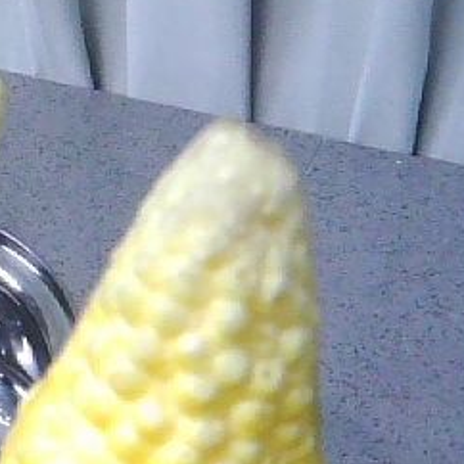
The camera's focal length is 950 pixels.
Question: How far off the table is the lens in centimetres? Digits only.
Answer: 43.6

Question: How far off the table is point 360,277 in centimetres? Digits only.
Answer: 0.0

